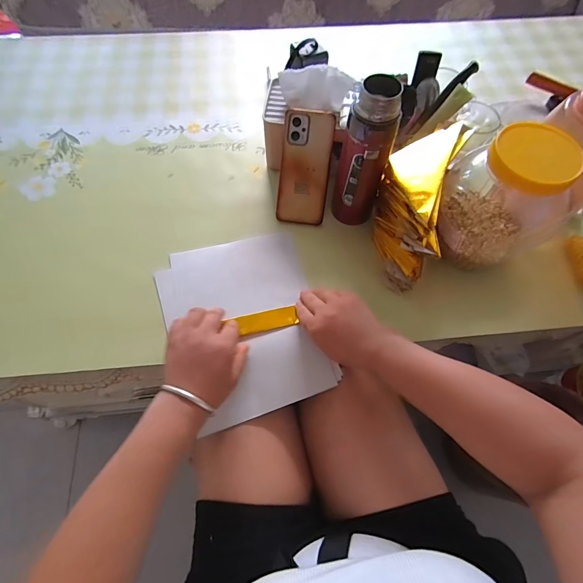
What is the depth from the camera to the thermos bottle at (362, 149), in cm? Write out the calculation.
Edges: (384, 74), (349, 225)
True size parallel to the image plane ≈ 21.0 cm
Apparent size = √((384 - 349)² + (225 - 74)²) = 155 px
Focal length ≈ 360 px
Distance from the camera = focal length · true size / apparent size = 360 · 21.0 / 155 = 48.8 cm
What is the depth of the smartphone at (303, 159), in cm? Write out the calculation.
Edges: (313, 110), (297, 224)
True size parallel to the image plane ≈ 17.5 cm
Apparent size = √((313 - 297)² + (224 - 110)²) = 115 px
Distance from the camera = focal length · true size / apparent size = 360 · 17.5 / 115 = 54.8 cm
